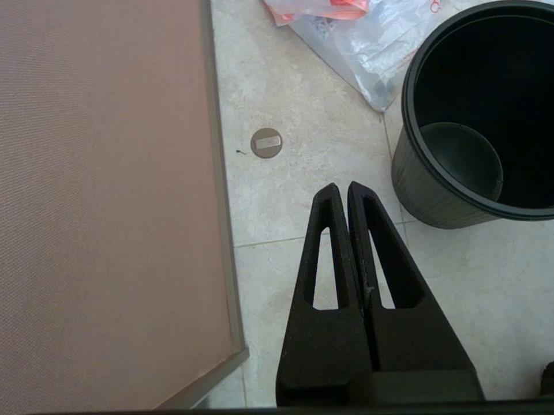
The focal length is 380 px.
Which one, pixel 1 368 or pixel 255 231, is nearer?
pixel 1 368

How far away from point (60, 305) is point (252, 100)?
55.7cm

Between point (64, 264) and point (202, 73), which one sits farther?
point (202, 73)

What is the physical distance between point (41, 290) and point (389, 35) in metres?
0.65

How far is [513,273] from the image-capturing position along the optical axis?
59.4cm

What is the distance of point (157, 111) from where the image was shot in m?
0.45

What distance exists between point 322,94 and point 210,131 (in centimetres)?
23.3

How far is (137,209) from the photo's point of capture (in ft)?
1.22

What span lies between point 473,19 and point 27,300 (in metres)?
0.49

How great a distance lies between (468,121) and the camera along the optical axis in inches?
25.13

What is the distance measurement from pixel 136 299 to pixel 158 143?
0.589 feet

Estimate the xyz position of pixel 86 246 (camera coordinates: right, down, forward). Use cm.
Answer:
(-14.4, 3.0, 29.8)

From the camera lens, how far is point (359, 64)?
678 mm

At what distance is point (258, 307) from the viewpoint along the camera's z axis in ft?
2.10

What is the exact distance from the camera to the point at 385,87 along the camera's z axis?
661 millimetres

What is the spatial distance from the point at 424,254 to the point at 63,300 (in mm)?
529

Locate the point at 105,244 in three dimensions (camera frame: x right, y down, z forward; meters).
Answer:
(-0.138, 0.030, 0.318)

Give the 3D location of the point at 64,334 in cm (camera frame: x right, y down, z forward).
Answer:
(-14.4, 8.6, 26.7)

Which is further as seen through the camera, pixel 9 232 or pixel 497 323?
pixel 497 323

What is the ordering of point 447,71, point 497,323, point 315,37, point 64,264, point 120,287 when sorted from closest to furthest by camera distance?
point 64,264
point 120,287
point 447,71
point 497,323
point 315,37

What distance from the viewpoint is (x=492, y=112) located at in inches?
22.99

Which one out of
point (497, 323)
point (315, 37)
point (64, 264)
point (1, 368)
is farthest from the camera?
point (315, 37)

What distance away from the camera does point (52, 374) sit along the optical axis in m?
0.25
